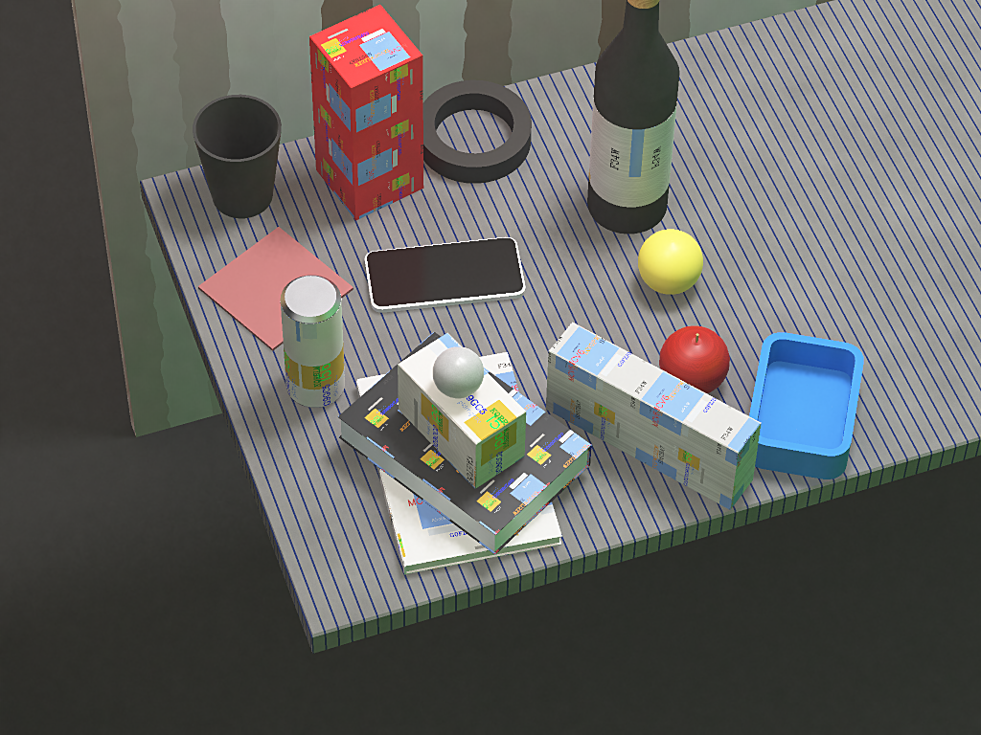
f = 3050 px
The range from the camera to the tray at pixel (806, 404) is 2.75 metres.
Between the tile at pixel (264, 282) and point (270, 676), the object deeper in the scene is point (270, 676).
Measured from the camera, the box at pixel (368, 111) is 2.76 metres away.
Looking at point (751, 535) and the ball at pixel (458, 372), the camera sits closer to the ball at pixel (458, 372).
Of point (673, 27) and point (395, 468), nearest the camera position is point (395, 468).
